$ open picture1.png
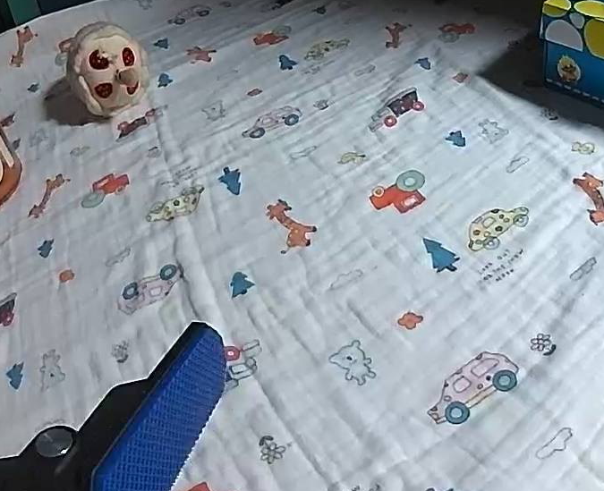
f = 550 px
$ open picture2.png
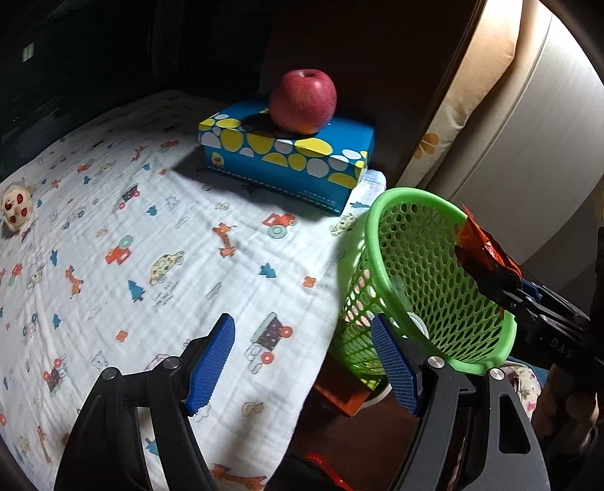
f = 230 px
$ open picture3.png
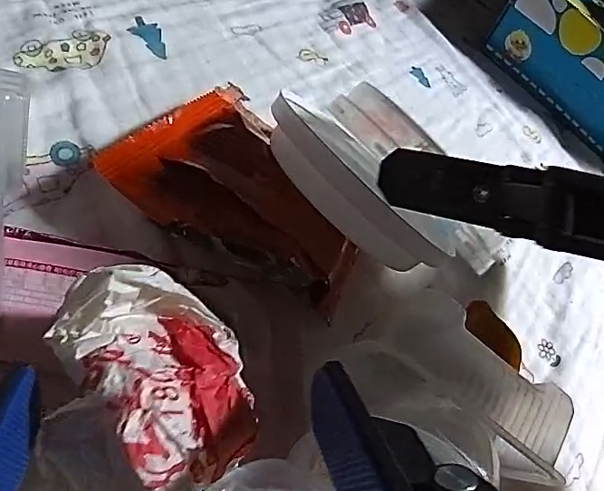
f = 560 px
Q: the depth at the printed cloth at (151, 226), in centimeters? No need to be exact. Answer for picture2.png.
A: 25 cm
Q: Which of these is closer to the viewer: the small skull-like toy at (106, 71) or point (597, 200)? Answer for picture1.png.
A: Point (597, 200)
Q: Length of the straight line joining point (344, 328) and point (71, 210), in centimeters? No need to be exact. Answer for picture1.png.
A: 26 cm
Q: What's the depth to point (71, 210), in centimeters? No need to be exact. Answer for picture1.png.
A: 44 cm
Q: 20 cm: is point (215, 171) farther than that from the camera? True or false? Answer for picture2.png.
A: True
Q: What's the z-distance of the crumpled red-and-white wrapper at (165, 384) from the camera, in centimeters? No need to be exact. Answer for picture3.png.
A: 11 cm
